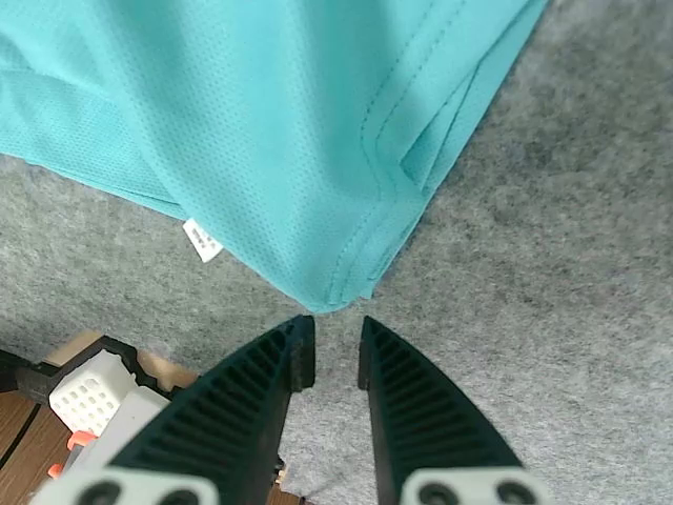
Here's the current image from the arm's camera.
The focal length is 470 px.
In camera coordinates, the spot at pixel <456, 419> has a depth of 9.2 cm.
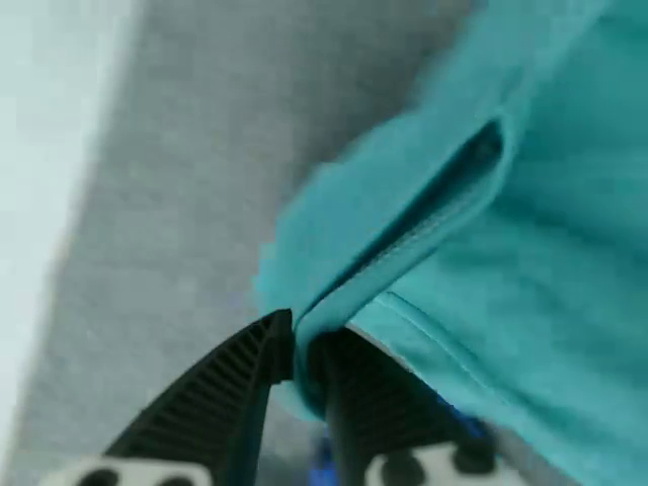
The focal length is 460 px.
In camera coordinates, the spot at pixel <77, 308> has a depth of 35.2 cm.
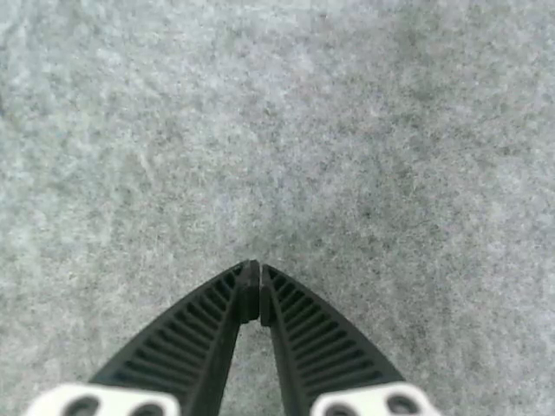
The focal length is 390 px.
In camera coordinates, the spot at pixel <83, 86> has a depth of 14.3 cm.
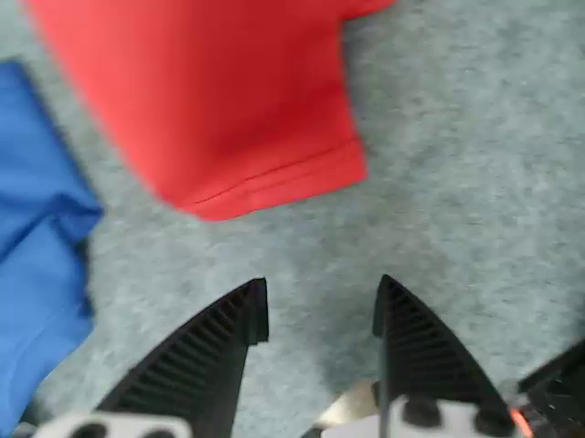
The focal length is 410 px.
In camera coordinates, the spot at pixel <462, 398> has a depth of 8.0 cm.
